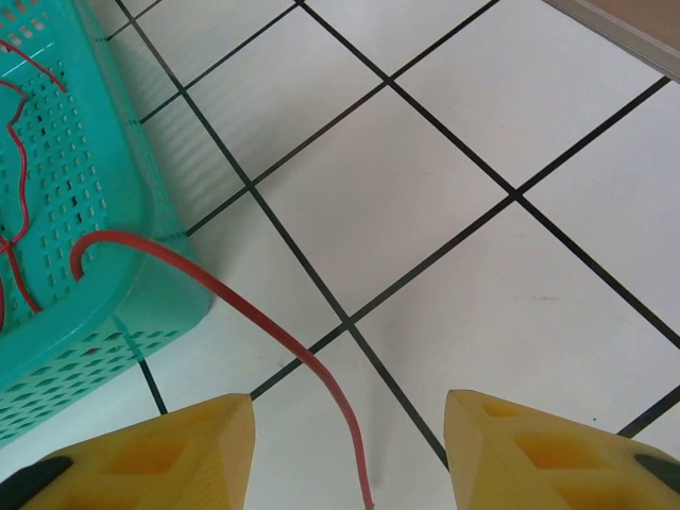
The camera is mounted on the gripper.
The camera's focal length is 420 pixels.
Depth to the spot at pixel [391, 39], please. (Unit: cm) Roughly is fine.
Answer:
approx. 25 centimeters
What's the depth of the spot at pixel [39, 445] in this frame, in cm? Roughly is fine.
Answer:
approx. 22 centimeters
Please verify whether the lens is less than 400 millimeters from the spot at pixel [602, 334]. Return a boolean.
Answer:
true
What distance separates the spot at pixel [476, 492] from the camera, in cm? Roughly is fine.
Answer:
approx. 7 centimeters
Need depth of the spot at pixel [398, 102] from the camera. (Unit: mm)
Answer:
approx. 233 millimeters
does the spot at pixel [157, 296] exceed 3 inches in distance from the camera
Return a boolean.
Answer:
true
